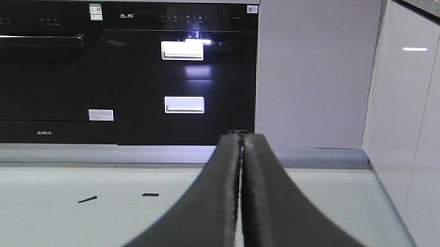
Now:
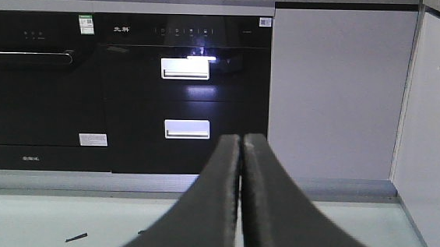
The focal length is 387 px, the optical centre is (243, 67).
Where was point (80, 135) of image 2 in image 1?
[89, 110]
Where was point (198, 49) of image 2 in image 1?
[194, 33]
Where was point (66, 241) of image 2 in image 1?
[79, 202]
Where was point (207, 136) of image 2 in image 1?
[202, 111]
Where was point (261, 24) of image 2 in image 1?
[248, 11]
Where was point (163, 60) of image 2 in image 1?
[163, 43]
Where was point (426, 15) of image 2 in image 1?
[389, 2]
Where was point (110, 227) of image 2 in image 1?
[117, 191]
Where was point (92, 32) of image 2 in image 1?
[100, 18]
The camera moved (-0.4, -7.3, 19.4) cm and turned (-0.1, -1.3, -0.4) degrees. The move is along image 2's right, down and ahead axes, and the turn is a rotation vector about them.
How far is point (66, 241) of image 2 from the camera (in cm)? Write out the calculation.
In image 1: (79, 202)
Lens distortion: small
With the camera's turn undone = (79, 202) rotated by (0.1, 1.3, 0.4) degrees = (88, 199)
Shift in y = 199 - 241 = -42 px
Pixels from centre = 199 - 67 = 132 px
Depth = (focal length * move down - pixels from centre * move ahead) / shift = (387 * (-7.3) - 132 * 19.4) / (-42) = (-2825.1 - 2560.8) / (-42) = -5385.9 / (-42) = 128.2 cm
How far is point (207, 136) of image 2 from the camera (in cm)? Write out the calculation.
In image 1: (202, 111)
Lens distortion: small
With the camera's turn undone = (202, 111) rotated by (0.1, 1.3, 0.4) degrees = (211, 110)
Shift in y = 110 - 136 = -26 px
Pixels from centre = 110 - 67 = 43 px
Depth = (focal length * move down - pixels from centre * move ahead) / shift = (387 * (-7.3) - 43 * 19.4) / (-26) = (-2825.1 - 834.2) / (-26) = -3659.3 / (-26) = 140.7 cm
